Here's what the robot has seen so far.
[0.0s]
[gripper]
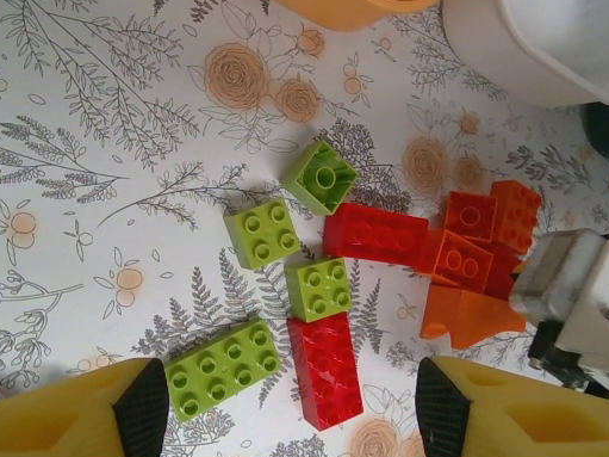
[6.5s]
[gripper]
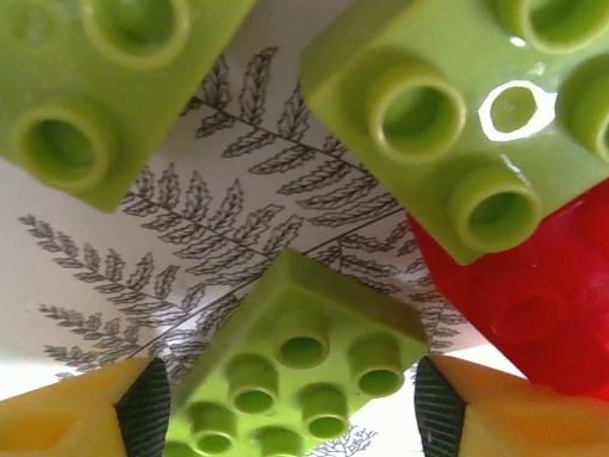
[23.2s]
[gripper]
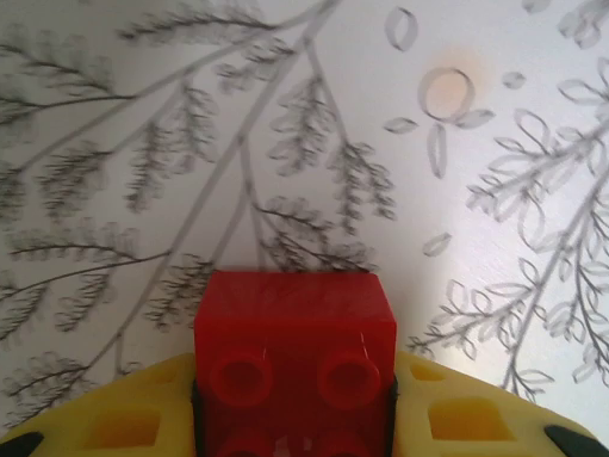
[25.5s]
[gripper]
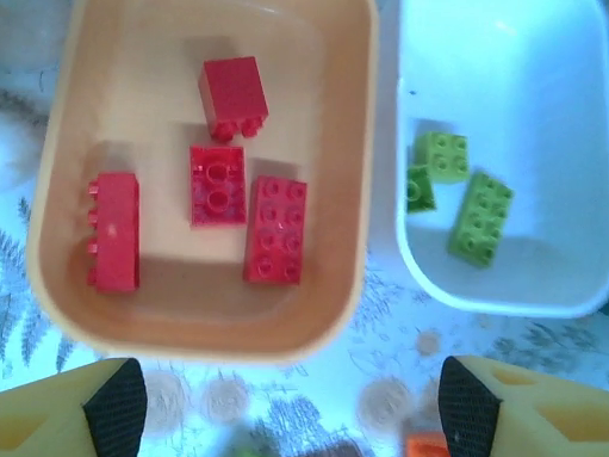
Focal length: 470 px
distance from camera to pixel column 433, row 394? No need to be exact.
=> Approximately 13 inches
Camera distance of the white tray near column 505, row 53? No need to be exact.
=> Approximately 15 inches
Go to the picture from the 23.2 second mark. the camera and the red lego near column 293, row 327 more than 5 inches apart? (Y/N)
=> N
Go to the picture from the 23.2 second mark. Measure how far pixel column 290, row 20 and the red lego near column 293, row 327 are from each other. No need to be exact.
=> Approximately 2 inches
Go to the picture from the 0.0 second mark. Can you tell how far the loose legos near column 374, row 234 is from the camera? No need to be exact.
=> Approximately 11 inches
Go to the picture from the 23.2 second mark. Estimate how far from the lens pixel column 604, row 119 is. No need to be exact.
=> Approximately 3 inches
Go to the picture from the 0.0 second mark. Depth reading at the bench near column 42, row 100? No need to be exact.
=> Approximately 9 inches
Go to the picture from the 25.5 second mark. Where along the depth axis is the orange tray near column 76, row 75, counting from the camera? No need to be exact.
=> Approximately 9 inches
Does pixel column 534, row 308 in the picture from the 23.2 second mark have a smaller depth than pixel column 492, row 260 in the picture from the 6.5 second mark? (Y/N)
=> N
